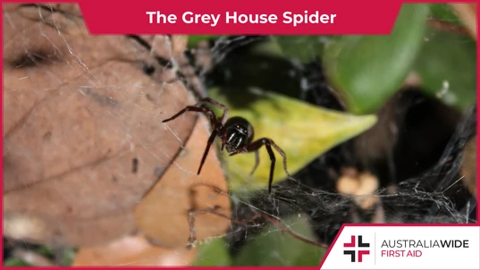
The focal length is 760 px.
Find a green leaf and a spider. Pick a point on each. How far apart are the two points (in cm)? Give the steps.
Green leaf: at (286, 133), depth ≈ 15.3 cm
Spider: at (234, 136), depth ≈ 14.7 cm
Offset across the image ≈ 1.0 cm
Depth offset = 15.3 − 14.7 = 0.6 cm
Distance = √(offset across the image² + depth offset²) = √(1.0² + 0.6²) = 1.2 cm
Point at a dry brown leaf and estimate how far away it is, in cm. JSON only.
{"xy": [186, 197], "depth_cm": 14.5}
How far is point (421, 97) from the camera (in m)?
0.178
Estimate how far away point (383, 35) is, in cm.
15.8
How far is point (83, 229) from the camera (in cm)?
16.0
